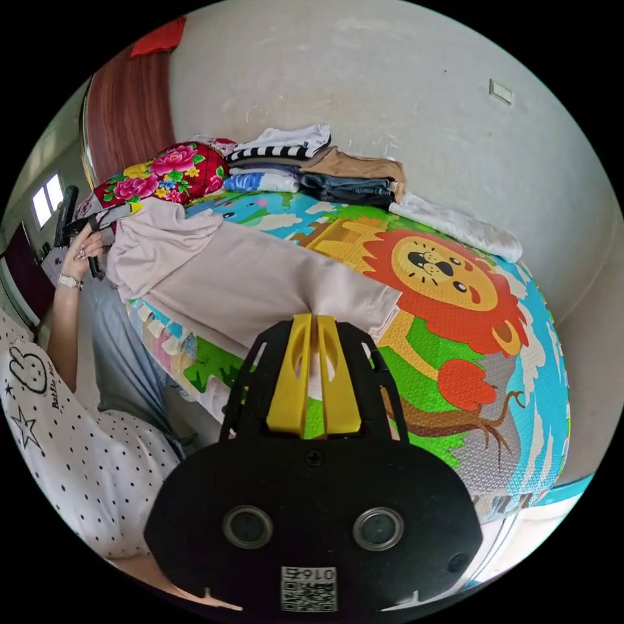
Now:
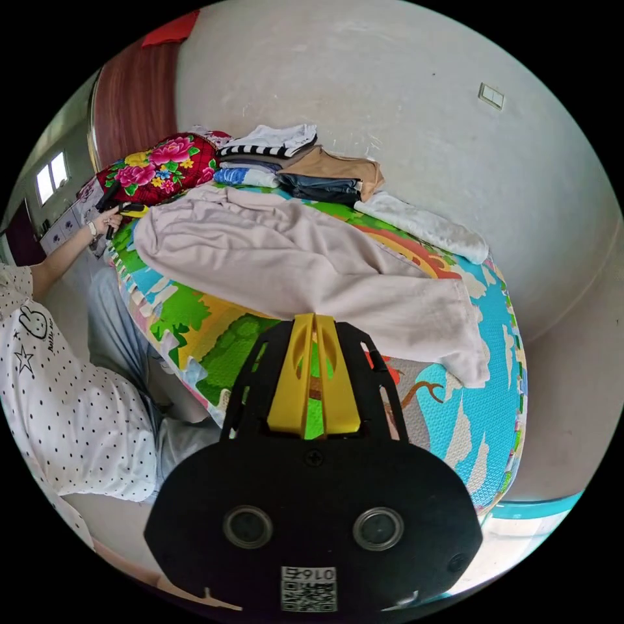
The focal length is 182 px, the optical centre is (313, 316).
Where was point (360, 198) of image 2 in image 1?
[394, 199]
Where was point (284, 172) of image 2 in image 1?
[310, 172]
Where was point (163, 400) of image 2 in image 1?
[188, 433]
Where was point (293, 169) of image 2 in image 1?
[318, 169]
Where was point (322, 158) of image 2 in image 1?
[342, 159]
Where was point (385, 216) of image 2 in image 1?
[423, 217]
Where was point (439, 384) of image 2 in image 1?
[520, 393]
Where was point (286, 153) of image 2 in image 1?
[307, 153]
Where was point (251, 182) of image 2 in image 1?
[268, 187]
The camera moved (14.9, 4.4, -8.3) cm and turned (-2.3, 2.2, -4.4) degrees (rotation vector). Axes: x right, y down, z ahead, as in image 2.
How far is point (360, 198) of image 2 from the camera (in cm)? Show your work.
Same point in image 1: (394, 199)
Lens distortion: too large to triangulate
Estimated depth ≈ 74.2 cm
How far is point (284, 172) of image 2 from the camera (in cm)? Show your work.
Same point in image 1: (310, 172)
Lens distortion: too large to triangulate
Estimated depth ≈ 74.9 cm
